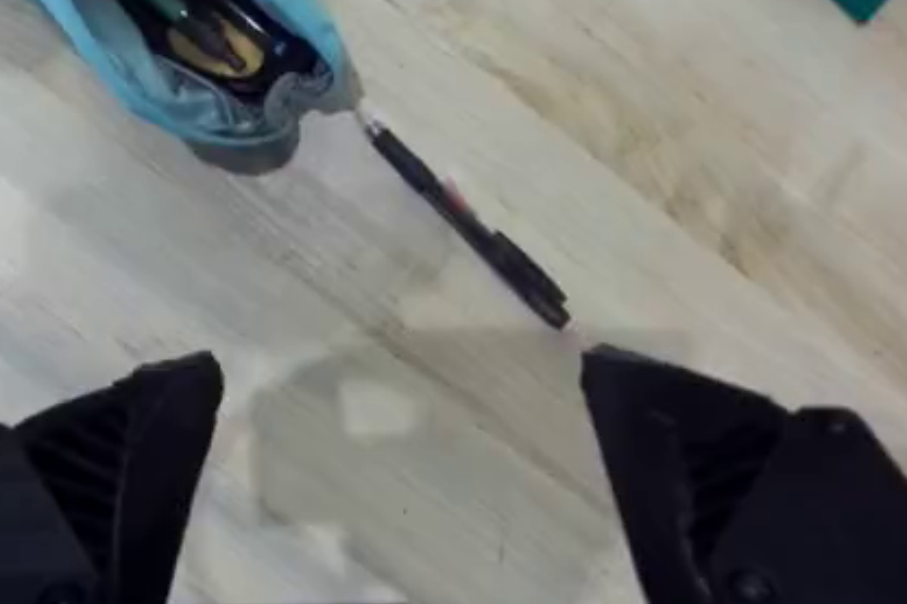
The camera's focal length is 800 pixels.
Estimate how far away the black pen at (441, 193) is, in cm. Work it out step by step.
Real size ≈ 14.1 cm
Opposite edges: (360, 112), (568, 320)
Size in the image = √((568 - 360)² + (320 - 112)²) = 294 px
Depth = focal length · real size / size in the image = 800 · 14.1 / 294 = 38.4 cm
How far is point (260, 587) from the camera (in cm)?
38.1
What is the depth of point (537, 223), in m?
0.388
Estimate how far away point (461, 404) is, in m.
0.386
